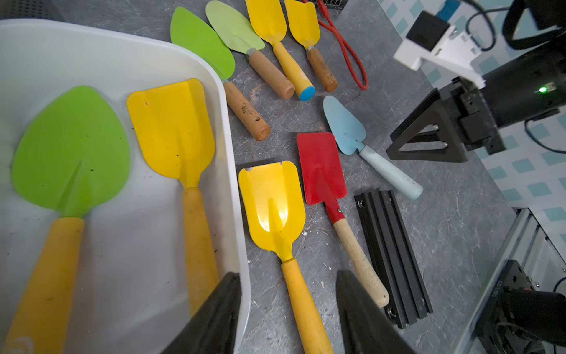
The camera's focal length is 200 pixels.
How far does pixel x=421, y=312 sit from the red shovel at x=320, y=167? approximately 20.6 cm
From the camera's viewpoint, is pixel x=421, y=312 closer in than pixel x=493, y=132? nope
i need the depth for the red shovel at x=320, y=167 approximately 27.3 cm
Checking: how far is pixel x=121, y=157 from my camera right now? approximately 17.9 cm
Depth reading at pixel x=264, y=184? approximately 21.7 cm
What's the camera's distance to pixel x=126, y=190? approximately 17.9 cm
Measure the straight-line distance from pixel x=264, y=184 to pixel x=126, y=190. approximately 12.7 cm
